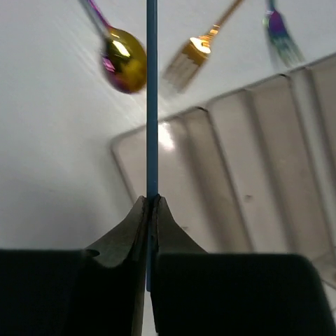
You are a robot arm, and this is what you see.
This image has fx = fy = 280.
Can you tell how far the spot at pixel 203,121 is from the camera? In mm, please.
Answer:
About 276 mm.
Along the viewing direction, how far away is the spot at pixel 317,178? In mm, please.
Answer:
About 320 mm.
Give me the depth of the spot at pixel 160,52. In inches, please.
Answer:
About 10.1 in.
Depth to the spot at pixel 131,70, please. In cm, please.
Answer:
About 24.3 cm.
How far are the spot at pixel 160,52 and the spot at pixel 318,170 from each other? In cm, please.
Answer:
About 22.2 cm.
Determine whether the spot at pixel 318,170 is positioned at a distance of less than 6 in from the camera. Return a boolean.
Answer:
False
